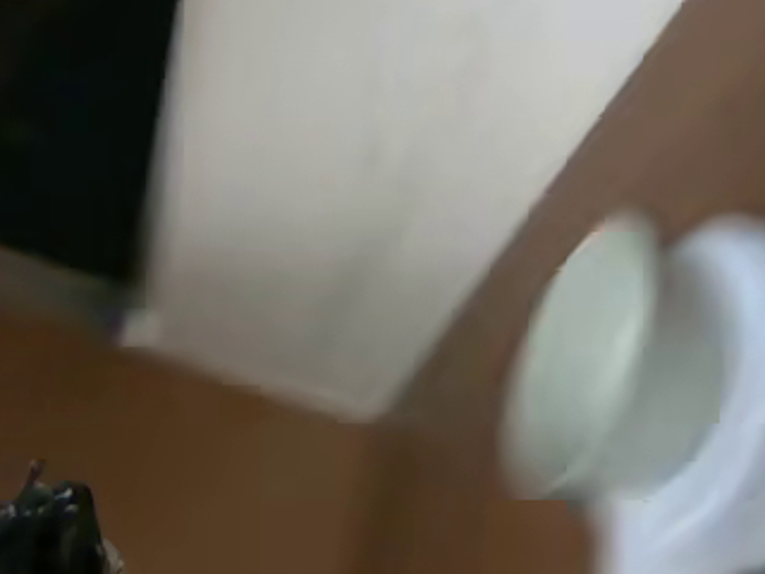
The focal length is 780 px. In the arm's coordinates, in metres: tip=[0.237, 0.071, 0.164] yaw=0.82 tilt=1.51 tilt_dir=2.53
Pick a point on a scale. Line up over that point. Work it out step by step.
Scale: pixel (754, 410)
Spot straight below the gripper: right of the image
Error right in the image: about -0.076 m
Error up in the image: about 0.144 m
Image right, in the arm's axes = (cos(yaw), sin(yaw)) = (cos(0.82), sin(0.82)) = (0.682, 0.731)
Image up, in the arm's axes = (-sin(yaw), cos(yaw)) = (-0.731, 0.682)
Move = error right * image right + error up * image up = -0.076 * (0.682, 0.731) + 0.144 * (-0.731, 0.682) = (-0.157, 0.043) m
Goal = tip + move = (0.237, 0.071) + (-0.157, 0.043) = (0.080, 0.114) m
Distance to move = sqrt((-0.157)^2 + 0.043^2) = 0.163 m
Already lined up (within 0.02 m)? 0.163 >= 0.02, so no
